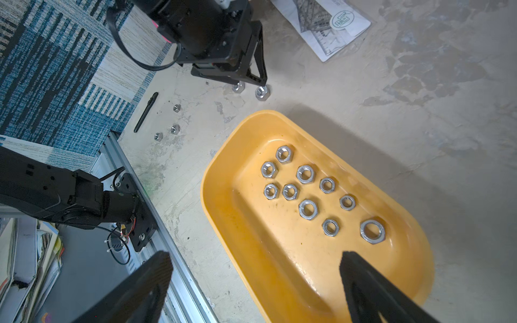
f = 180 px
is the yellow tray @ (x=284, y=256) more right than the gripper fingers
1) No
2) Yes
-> 2
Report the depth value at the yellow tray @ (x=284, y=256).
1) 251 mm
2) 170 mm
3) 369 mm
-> 1
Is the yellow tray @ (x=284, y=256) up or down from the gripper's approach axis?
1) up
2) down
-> 2
